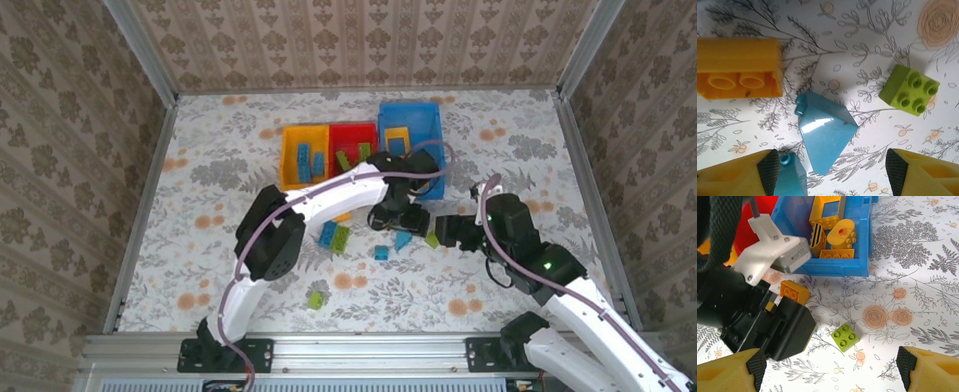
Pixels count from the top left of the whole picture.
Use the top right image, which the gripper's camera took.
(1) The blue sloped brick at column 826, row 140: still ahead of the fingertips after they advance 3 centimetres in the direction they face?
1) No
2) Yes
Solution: 1
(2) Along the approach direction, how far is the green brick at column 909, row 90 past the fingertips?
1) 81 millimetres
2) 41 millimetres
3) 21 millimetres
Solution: 2
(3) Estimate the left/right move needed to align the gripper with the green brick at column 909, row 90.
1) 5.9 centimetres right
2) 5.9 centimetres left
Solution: 1
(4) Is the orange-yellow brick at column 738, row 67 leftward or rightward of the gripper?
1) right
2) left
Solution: 2
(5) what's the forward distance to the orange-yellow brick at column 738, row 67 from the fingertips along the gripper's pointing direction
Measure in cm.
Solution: 0.8 centimetres.
